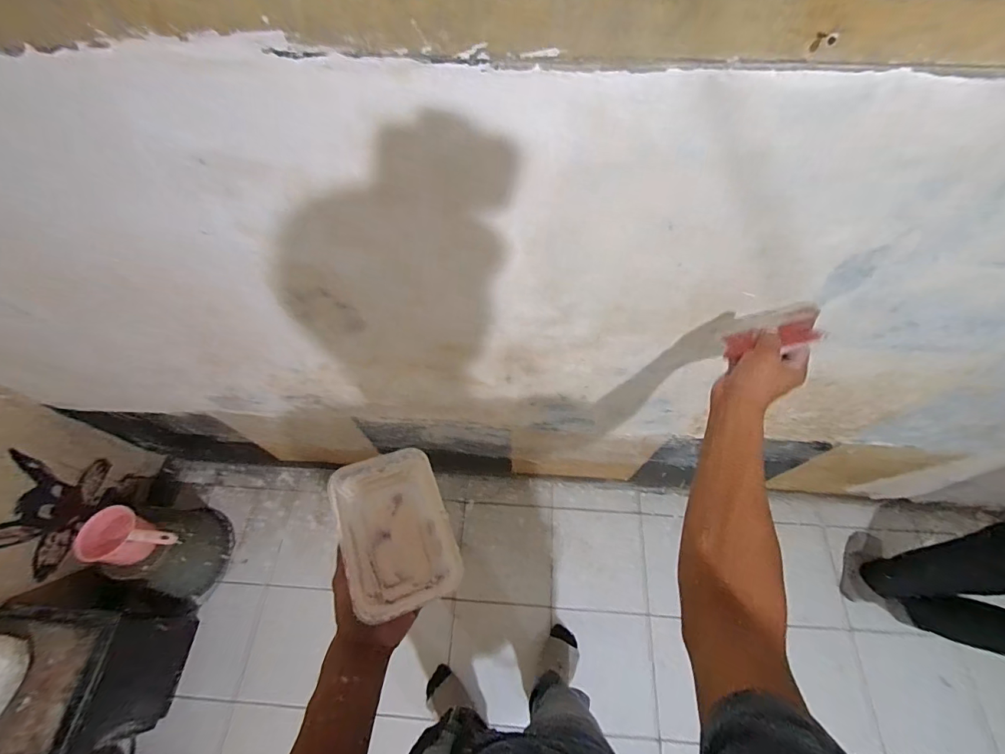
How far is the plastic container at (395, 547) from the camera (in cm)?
49.1
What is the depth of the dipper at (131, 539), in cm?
110.7
